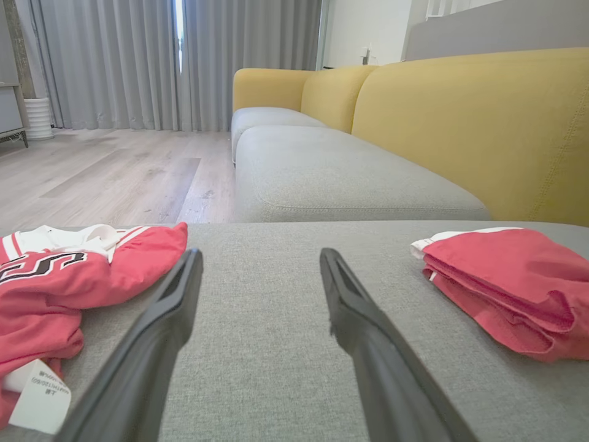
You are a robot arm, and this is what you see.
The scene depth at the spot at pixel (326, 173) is 74.7 centimeters.
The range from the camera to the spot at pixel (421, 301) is 28.3 centimeters.
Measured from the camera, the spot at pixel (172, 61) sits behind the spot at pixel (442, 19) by 169.9 centimeters.
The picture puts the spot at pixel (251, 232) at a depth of 39.7 centimeters.
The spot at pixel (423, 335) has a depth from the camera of 24.4 centimeters.
